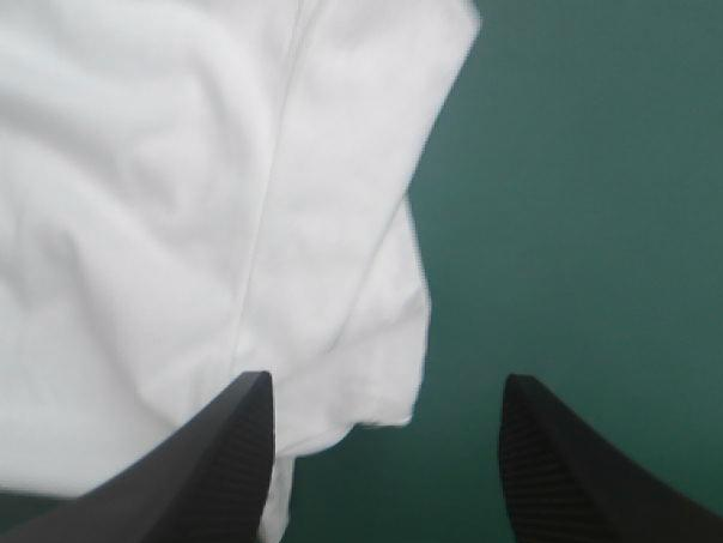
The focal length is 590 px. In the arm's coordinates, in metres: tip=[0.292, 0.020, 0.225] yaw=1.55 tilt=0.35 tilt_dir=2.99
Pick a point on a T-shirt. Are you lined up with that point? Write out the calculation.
T-shirt: at (205, 204)
Spot straight below the gripper: (367, 326)
Offset right in the picture ~ -0.072 m
Offset up in the picture ~ 0.053 m
Picture right, in the arm's axes = (cos(yaw), sin(yaw)) = (cos(1.55), sin(1.55)) = (0.021, 1.000)
Picture up, in the arm's axes = (-sin(yaw), cos(yaw)) = (-1.000, 0.021)
Move = offset right * picture right + offset up * picture up = -0.072 * (0.021, 1.000) + 0.053 * (-1.000, 0.021) = (-0.055, -0.071) m
Goal = tip + move = (0.292, 0.020) + (-0.055, -0.071) = (0.237, -0.051) m
Length of the move = sqrt((-0.055)**2 + (-0.071)**2) = 0.090 m
Lined up (within 0.02 m)? 0.090 >= 0.02, so no
